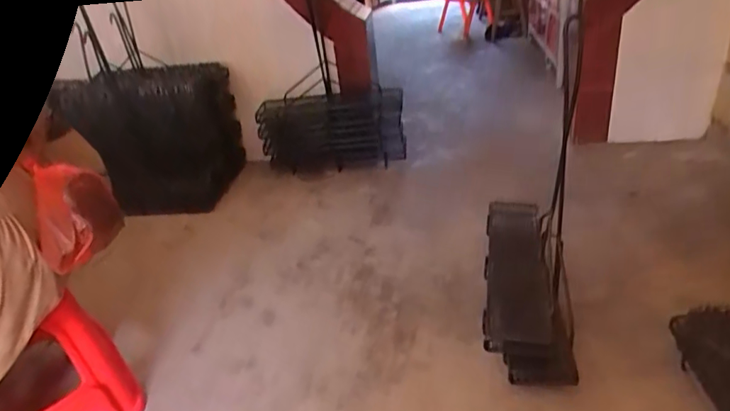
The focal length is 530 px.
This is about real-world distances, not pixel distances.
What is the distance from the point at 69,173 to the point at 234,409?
0.707 m

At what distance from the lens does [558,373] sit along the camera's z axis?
119.3cm

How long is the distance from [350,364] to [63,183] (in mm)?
859

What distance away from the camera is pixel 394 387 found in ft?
4.250

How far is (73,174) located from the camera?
0.959 meters

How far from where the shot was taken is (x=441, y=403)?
1241 millimetres

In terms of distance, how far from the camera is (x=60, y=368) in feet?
5.188

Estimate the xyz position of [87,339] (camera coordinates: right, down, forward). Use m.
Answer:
(-0.673, 0.324, 1.282)

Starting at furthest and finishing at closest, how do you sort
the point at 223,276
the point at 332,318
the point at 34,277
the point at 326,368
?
the point at 223,276 → the point at 332,318 → the point at 326,368 → the point at 34,277

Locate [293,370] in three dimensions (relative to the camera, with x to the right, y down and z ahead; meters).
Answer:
(-0.190, 0.438, 1.406)

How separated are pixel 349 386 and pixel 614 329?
2.186 ft

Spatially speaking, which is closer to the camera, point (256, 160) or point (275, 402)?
point (275, 402)

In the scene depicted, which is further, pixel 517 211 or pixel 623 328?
pixel 517 211

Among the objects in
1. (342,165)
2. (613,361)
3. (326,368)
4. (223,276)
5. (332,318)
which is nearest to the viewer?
(613,361)

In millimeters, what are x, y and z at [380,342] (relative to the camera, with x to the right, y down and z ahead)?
(43, 384, 1478)

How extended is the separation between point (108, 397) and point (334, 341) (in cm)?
59.9

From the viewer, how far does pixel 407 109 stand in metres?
2.852

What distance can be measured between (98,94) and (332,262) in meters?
1.419

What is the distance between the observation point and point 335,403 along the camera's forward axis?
4.192 feet

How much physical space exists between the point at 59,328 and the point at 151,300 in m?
0.567

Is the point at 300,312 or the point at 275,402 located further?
the point at 300,312

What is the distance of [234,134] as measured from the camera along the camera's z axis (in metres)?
2.575

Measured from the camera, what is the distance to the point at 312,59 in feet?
8.141
